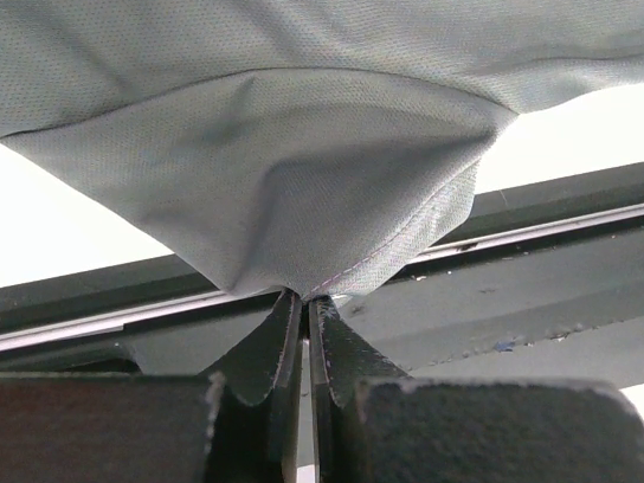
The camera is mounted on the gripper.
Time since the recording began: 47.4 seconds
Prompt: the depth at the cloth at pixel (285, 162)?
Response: approx. 17.3cm

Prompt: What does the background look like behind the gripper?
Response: Bright white areas and a dark, scuffed band

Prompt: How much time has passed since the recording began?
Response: 47.4 seconds

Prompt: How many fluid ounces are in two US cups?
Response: 16 fluid ounces

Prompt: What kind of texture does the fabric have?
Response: A fine, dotted mesh-like weave

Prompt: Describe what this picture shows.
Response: Two dark gripper fingers pinch the edge of a folded grey cloth in front of a scuffed dark band and bright white areas.

